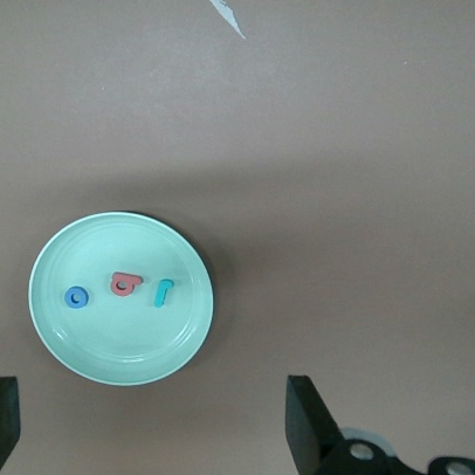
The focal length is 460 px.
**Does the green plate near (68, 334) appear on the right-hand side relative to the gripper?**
No.

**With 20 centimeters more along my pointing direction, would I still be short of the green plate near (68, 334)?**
Yes.

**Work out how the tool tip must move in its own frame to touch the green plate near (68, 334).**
Left by 12.0 centimeters, down by 10.4 centimeters, forward by 34.3 centimeters.

